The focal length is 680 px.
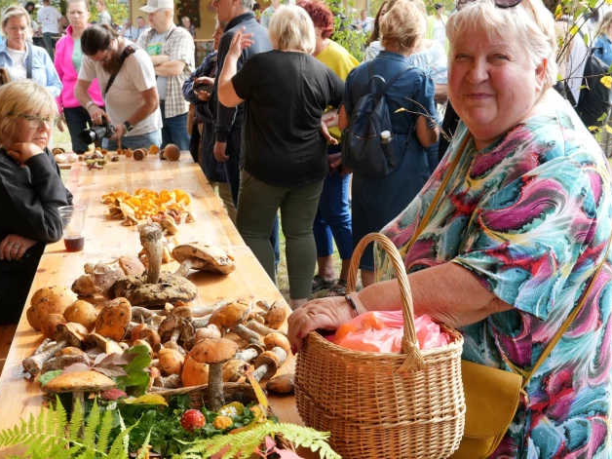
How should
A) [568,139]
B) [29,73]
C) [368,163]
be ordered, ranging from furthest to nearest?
[29,73]
[368,163]
[568,139]

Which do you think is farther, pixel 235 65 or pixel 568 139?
pixel 235 65

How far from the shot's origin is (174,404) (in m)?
1.51

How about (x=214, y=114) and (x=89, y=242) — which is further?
(x=214, y=114)

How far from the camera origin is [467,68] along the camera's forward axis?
153cm

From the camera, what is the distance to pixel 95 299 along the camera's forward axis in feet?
7.74

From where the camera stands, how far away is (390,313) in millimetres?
1382

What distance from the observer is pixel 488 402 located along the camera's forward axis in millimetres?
1404

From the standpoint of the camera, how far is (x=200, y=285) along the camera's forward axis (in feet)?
8.26

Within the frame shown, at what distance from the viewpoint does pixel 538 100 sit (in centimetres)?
154

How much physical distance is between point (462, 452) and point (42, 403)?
97cm

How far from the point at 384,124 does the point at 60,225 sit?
1835 millimetres

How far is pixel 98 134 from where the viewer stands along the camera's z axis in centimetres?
528

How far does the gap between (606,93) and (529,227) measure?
17.7 feet

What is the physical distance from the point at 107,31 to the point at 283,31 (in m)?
2.07

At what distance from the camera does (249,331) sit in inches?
78.1

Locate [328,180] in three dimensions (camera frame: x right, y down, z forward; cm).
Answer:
(17, -35, 495)

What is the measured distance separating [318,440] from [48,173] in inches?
98.5

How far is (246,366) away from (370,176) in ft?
8.16

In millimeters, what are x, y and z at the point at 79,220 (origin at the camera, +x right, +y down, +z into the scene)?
(-988, -38, 2983)

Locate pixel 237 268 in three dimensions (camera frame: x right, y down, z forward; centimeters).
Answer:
(-27, 15, 267)

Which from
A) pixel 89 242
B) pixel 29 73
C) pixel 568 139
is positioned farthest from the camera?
pixel 29 73

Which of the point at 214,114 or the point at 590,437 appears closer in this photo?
the point at 590,437
